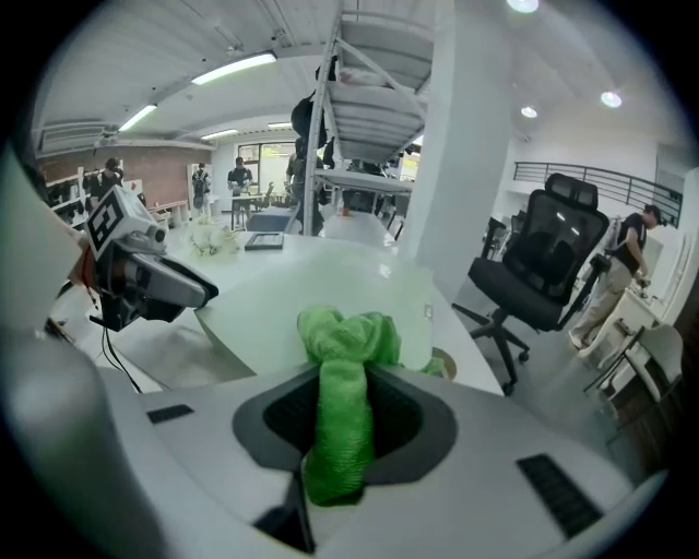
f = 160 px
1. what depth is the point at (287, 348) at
approx. 13.0 centimeters
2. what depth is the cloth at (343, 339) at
approx. 9.9 centimeters
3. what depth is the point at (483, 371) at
approx. 19.5 centimeters
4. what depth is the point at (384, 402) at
approx. 7.8 centimeters
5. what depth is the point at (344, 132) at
approx. 105.0 centimeters
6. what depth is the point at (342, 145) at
approx. 138.5 centimeters
